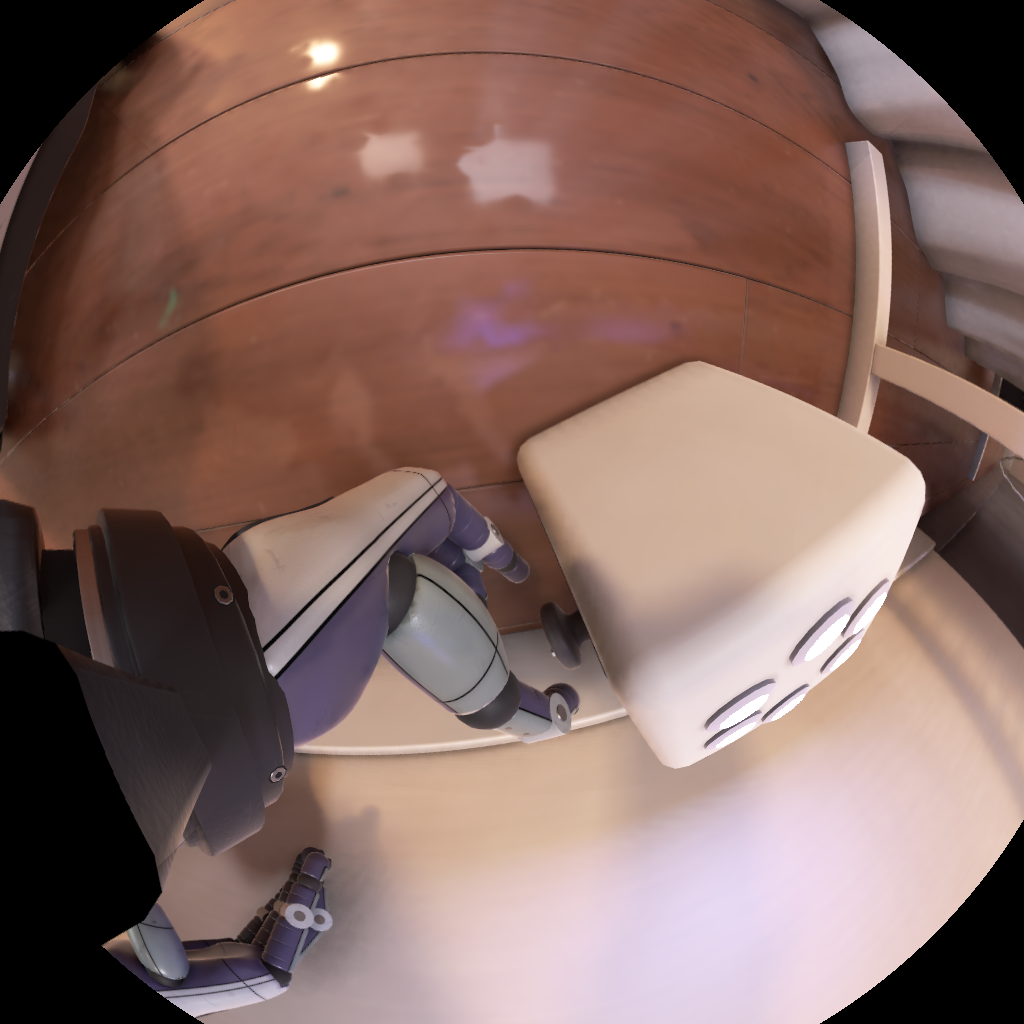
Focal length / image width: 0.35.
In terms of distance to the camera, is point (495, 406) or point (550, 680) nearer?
point (495, 406)

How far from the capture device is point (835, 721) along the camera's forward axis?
18.4 cm

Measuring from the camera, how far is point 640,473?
0.441 feet

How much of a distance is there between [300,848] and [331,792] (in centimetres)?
5.6

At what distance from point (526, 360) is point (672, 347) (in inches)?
3.76

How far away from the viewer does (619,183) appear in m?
0.137

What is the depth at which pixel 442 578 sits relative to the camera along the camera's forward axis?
85mm

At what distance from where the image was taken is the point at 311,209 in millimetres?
120

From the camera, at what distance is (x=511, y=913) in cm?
11.9

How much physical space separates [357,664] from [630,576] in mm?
77

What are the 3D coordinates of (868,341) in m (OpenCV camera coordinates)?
(0.321, -0.154, 0.182)

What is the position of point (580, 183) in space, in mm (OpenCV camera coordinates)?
(37, -179, 136)

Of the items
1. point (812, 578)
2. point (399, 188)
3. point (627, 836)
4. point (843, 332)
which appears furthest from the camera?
point (843, 332)

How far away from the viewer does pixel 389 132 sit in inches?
4.08

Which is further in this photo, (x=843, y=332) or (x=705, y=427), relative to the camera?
(x=843, y=332)

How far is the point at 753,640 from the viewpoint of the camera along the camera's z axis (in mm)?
73

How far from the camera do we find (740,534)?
3.61 inches

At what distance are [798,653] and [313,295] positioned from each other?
258mm

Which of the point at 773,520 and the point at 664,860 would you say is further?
the point at 664,860

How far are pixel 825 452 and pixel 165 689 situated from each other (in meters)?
0.168

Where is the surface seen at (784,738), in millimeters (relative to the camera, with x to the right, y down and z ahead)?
(220, 183, 190)

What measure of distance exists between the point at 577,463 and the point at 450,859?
255mm

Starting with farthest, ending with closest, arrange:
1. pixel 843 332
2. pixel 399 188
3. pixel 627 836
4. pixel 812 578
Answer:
1. pixel 843 332
2. pixel 627 836
3. pixel 399 188
4. pixel 812 578
